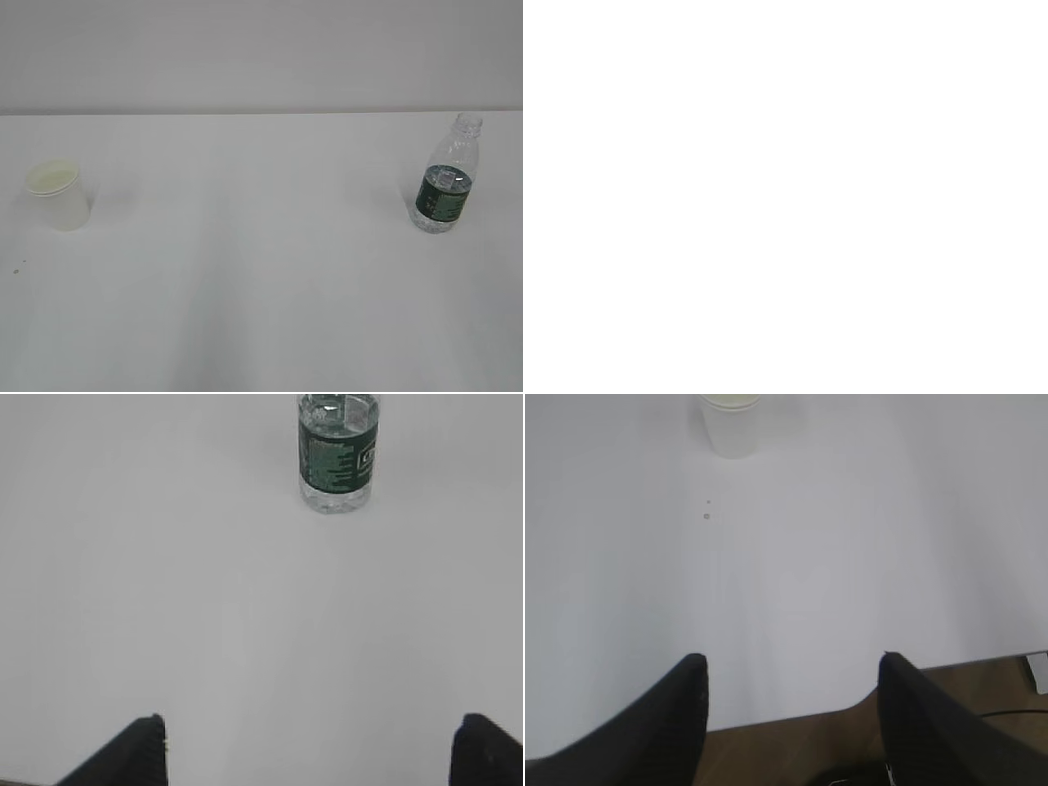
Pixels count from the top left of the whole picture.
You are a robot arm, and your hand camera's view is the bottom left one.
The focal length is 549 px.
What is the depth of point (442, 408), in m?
0.509
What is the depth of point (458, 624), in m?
0.391
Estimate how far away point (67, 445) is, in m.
0.486
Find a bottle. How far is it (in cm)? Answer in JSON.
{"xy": [339, 449], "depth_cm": 38.7}
